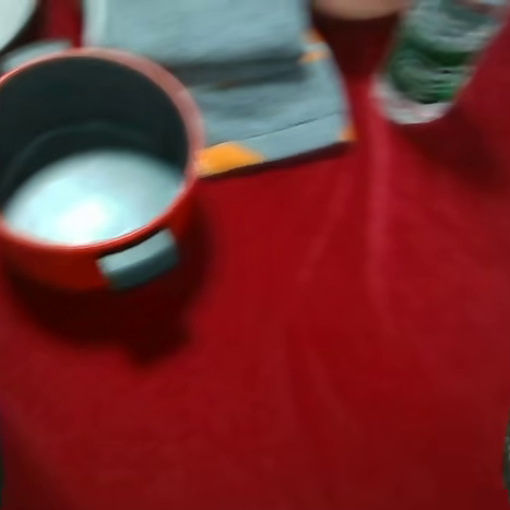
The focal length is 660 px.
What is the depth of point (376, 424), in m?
0.422
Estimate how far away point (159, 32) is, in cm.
48.1
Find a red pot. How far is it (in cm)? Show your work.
Pixel: (89, 106)
Edge pixels: (53, 285), (95, 49)
Apparent size = sqrt((95 - 53)^2 + (285 - 49)^2) = 240 px
Real size ≈ 15.8 cm
Depth = focal length * real size / apparent size = 660 * 15.8 / 240 = 43.5 cm
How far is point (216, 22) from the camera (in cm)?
48.7
